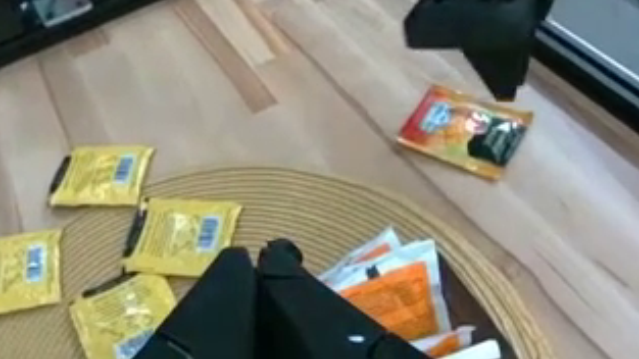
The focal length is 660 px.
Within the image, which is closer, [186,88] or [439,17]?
[439,17]

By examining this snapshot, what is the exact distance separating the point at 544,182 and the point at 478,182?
40 mm

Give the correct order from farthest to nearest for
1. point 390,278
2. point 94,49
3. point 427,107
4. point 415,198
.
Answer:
point 94,49
point 427,107
point 415,198
point 390,278

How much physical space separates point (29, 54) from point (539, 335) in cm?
49.8

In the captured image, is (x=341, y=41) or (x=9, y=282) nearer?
(x=9, y=282)

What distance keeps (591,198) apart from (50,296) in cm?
35.3

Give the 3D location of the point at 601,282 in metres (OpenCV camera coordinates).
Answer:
(0.157, 0.059, 0.414)

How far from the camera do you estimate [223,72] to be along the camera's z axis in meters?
0.566

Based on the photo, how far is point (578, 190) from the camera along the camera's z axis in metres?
0.458

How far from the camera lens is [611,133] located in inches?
19.18

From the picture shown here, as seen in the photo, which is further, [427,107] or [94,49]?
[94,49]

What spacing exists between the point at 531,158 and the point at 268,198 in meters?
0.178

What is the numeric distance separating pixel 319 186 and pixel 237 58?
0.167 metres

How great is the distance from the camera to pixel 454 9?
0.341 m

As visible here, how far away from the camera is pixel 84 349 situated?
39.6 centimetres

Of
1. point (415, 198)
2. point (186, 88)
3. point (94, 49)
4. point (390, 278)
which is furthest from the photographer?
point (94, 49)

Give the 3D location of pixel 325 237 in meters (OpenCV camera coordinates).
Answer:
(0.002, 0.038, 0.444)

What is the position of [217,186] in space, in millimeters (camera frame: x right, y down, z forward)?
(-75, 5, 479)

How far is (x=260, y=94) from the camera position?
542 mm

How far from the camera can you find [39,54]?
1.995 feet

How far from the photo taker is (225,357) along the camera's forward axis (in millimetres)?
68

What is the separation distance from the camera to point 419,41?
1.152 ft

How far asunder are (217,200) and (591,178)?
0.801ft
